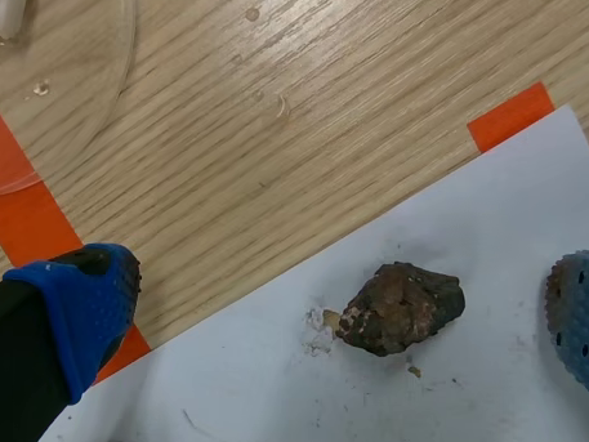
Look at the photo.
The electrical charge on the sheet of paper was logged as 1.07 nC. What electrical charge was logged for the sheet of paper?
1.07 nC
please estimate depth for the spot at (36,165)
It's roughly 130 millimeters from the lens.
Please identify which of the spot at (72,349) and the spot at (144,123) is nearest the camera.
The spot at (72,349) is closer.
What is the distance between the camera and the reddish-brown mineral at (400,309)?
Roughly 107 millimeters from the viewpoint.
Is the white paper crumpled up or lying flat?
The white paper is lying flat on the table.
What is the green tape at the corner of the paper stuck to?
The tape is orange rather than green, and it is stuck to the wooden surface.
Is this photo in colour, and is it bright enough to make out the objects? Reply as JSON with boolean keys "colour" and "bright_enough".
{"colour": true, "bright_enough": true}
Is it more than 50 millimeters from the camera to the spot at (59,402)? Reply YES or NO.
YES
